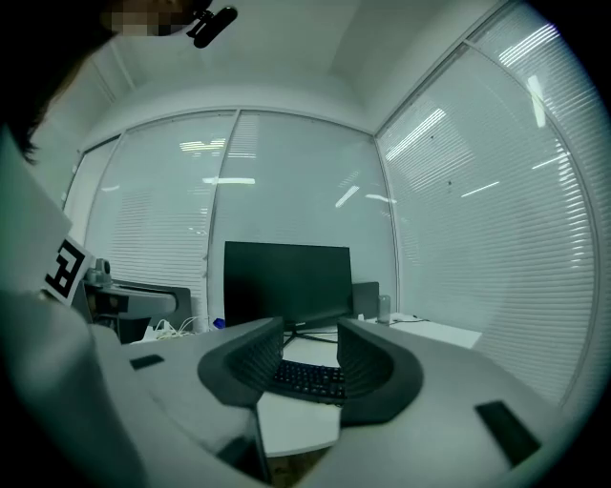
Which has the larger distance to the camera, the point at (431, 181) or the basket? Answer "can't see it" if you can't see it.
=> can't see it
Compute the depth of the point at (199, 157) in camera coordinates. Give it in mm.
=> Maybe 752 millimeters.
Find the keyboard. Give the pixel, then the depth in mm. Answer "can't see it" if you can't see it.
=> (311, 377), 341 millimeters
